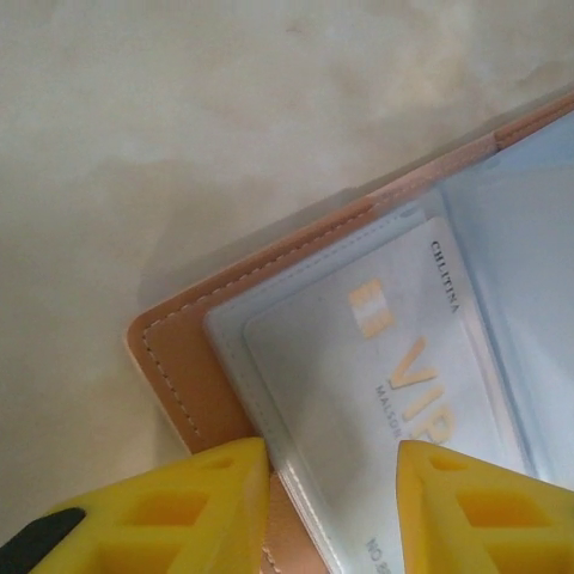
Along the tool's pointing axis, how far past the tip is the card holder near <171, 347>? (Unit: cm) Roughly 0.6 centimeters.
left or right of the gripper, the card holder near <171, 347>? Easy: left.
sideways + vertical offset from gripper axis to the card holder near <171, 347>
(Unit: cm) The gripper should go 3.1 centimeters to the left and 2.3 centimeters up.
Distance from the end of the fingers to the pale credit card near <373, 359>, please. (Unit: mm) Distance is 24 millimeters.
